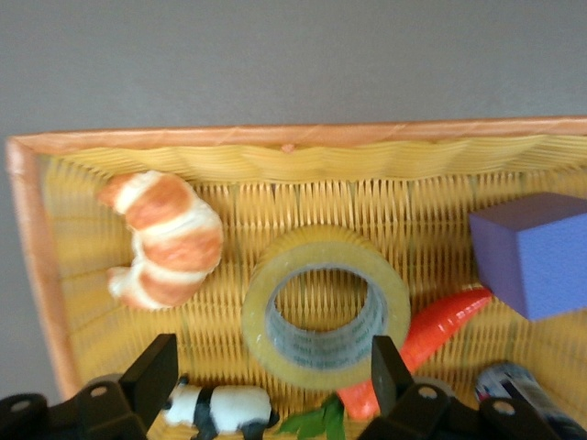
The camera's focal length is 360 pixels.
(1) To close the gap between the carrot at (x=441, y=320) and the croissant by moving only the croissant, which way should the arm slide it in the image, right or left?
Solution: Right
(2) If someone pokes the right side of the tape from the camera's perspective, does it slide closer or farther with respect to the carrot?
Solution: Farther
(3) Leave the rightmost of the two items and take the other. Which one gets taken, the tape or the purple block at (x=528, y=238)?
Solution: The tape
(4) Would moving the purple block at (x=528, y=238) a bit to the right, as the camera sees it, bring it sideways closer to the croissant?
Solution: No
